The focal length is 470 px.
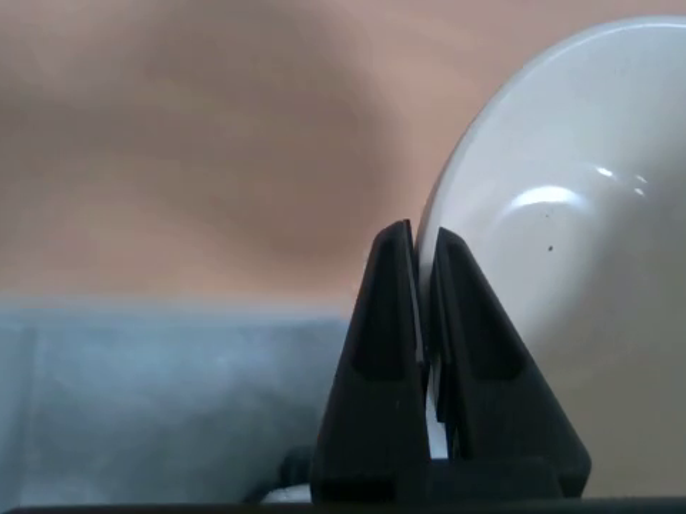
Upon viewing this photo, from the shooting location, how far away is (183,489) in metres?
0.91

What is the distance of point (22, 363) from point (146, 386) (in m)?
0.20

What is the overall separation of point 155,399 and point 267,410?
0.716 ft

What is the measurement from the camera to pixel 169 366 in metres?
0.94

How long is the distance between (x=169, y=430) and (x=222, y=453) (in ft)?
0.37

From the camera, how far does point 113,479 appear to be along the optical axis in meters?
0.88

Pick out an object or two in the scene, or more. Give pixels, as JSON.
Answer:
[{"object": "bowl", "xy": [645, 271]}]

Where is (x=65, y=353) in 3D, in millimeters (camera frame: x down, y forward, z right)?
(176, 887, -503)

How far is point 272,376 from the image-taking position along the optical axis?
1.00 m

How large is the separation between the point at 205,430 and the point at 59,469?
0.805 feet

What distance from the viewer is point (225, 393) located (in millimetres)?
962

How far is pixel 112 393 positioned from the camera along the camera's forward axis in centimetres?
90.0

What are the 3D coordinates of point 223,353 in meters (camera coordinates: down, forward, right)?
(0.197, 0.972, -0.240)

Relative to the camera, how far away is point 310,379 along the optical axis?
3.347ft

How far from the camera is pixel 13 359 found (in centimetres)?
76.4
